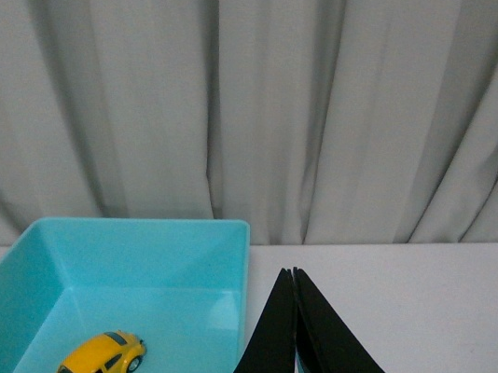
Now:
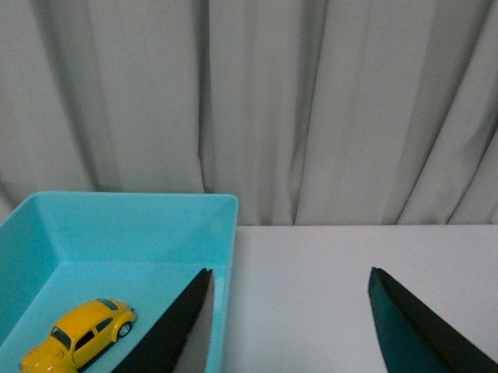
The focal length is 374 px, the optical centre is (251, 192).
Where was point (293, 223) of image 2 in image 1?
[303, 242]
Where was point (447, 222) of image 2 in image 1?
[460, 240]
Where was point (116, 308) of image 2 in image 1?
[124, 342]
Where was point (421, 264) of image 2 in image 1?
[435, 286]
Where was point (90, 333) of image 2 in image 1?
[99, 372]
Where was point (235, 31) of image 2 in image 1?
[246, 52]
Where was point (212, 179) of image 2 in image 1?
[220, 197]
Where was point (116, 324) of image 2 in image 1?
[125, 360]
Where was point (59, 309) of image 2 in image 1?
[65, 339]
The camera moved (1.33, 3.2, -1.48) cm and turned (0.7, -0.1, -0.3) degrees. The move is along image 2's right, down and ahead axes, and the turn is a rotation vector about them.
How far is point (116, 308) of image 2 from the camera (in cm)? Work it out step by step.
Same point in image 1: (124, 342)
Lens distortion: small
Corrected for the turn = (124, 342) rotated by (-0.7, 0.1, 0.3) degrees = (123, 347)
Shift in y = 347 - 308 = 39 px
Pixels from centre = 347 - 192 = 155 px
Depth = (focal length × move down - pixels from centre × move ahead) / shift = (374 × 3.2 - 155 × (-1.48)) / 39 = (1196.8 - (-229.4)) / 39 = 1426.2 / 39 = 36.6 cm
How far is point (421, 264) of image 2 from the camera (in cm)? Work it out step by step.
Same point in image 1: (435, 286)
Lens distortion: small
Corrected for the turn = (435, 286) rotated by (-0.7, 0.1, 0.3) degrees = (436, 292)
Shift in y = 292 - 264 = 28 px
Pixels from centre = 292 - 192 = 100 px
Depth = (focal length × move down - pixels from centre × move ahead) / shift = (374 × 3.2 - 100 × (-1.48)) / 28 = (1196.8 - (-148)) / 28 = 1344.8 / 28 = 48.0 cm
